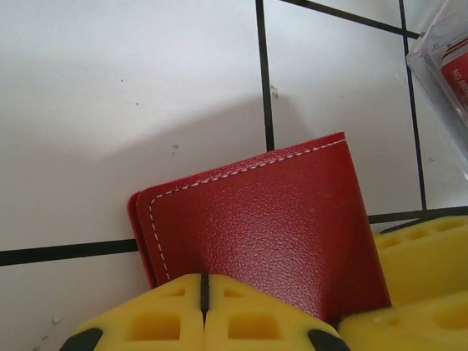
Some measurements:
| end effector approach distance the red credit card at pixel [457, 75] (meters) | 0.11 |
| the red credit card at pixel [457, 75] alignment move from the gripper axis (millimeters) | right: 137, then up: 41 |
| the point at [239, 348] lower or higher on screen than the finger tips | lower |
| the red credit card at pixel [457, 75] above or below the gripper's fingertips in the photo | above |
